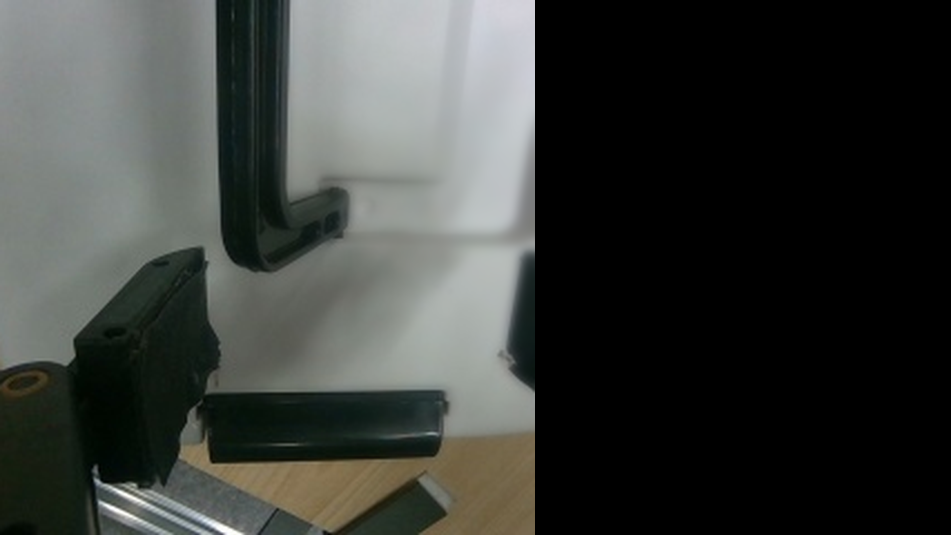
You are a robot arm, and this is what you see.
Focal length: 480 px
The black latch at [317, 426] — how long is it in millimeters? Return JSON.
{"result_mm": 70}

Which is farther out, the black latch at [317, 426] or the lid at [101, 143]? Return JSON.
{"result": "black latch"}

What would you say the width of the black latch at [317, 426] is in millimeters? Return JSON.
{"result_mm": 20}

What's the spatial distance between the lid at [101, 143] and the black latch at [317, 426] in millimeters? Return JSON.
{"result_mm": 97}

